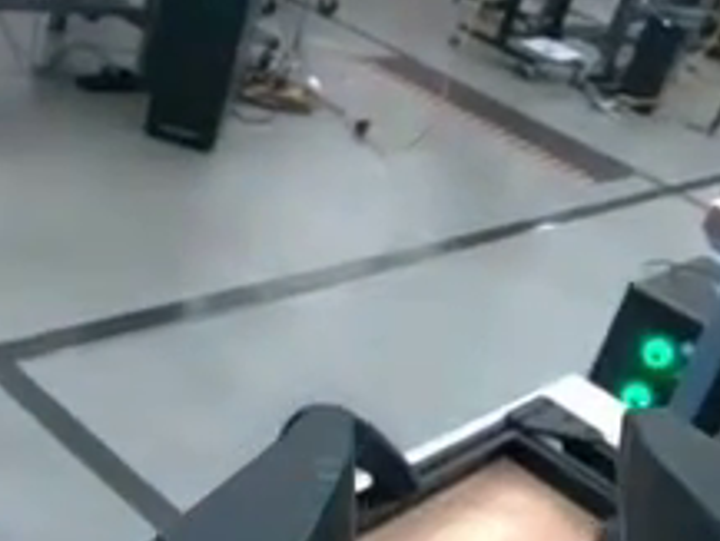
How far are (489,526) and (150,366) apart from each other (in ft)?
6.005

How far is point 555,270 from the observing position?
3.765 metres

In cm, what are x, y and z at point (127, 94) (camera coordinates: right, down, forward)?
(-86.6, -65.9, 407.4)

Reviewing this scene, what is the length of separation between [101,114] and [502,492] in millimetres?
3298

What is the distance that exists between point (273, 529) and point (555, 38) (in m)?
6.350

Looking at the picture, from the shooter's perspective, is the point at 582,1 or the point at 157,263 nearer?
the point at 157,263

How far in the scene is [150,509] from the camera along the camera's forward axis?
6.633ft

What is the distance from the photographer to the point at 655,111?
6.261m

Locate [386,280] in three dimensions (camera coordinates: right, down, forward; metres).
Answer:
(0.084, 0.031, 3.291)

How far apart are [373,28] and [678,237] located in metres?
2.308

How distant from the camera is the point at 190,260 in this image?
3.028m

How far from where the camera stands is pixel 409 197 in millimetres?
3990

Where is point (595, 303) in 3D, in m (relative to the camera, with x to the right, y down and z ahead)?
(0.803, 0.113, 3.629)

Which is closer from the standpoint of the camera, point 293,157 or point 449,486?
point 449,486

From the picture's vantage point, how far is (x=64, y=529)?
1903 millimetres

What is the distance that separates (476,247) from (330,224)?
542 mm

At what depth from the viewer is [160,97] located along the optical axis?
3787 mm

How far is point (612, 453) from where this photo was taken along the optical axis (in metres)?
0.816

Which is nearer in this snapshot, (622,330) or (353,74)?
(622,330)

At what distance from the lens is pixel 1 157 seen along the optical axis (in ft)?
10.739

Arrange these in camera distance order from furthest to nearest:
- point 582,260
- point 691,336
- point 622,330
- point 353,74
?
1. point 353,74
2. point 582,260
3. point 622,330
4. point 691,336

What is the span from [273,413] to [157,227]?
929mm

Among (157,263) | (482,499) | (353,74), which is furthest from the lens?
(353,74)
